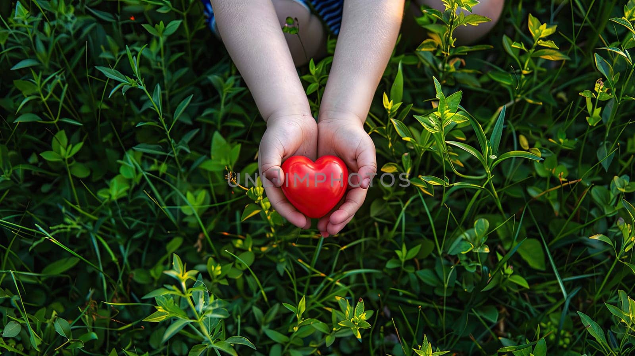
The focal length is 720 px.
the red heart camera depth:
76.0 centimeters
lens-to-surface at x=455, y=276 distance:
83.4 centimeters
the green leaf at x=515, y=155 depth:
71.8 centimeters
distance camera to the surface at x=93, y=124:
96.6 centimeters
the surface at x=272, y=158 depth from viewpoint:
74.8 centimeters
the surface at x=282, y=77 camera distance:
83.2 centimeters
